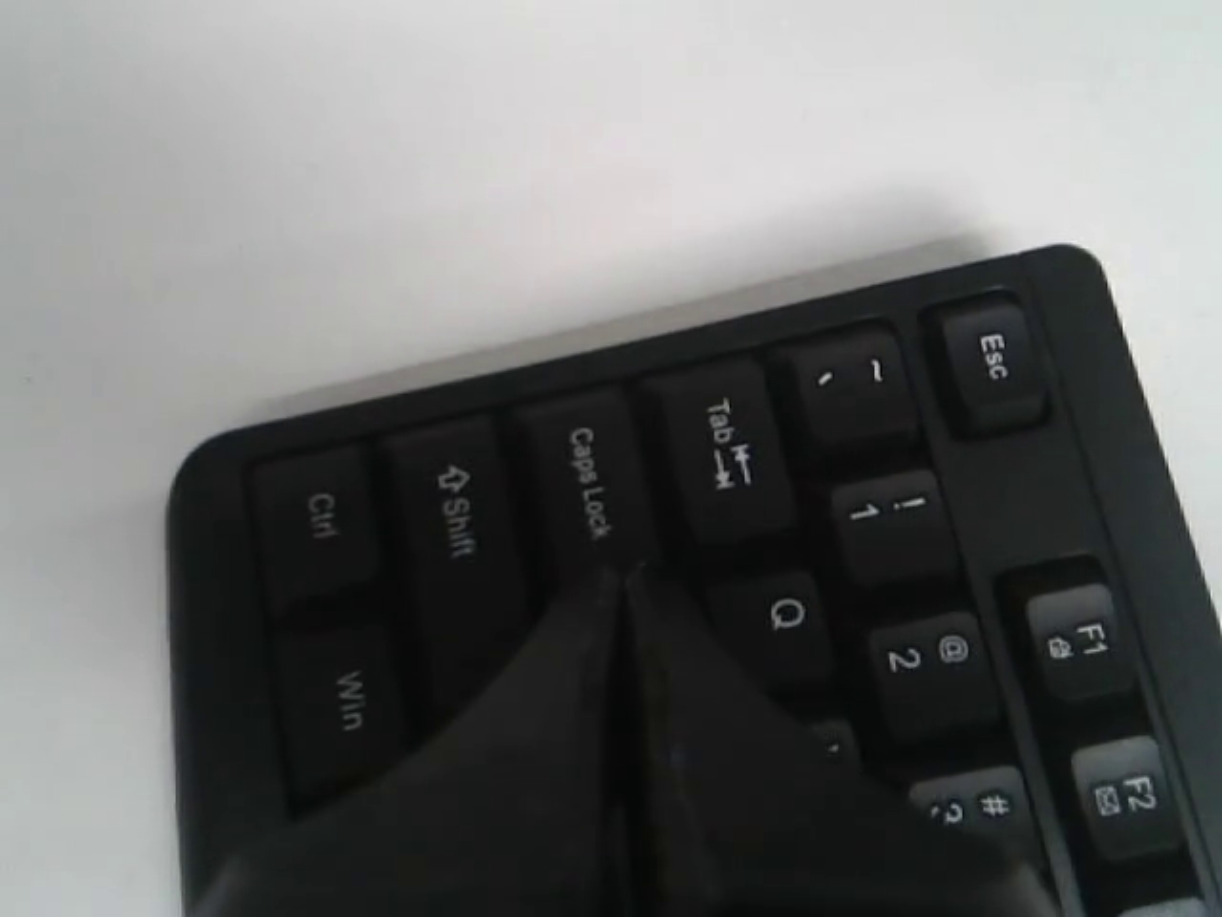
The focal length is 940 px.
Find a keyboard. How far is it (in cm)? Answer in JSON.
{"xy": [902, 482], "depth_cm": 12.8}
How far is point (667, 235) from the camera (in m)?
0.156
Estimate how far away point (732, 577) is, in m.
0.127
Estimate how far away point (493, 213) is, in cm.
15.7
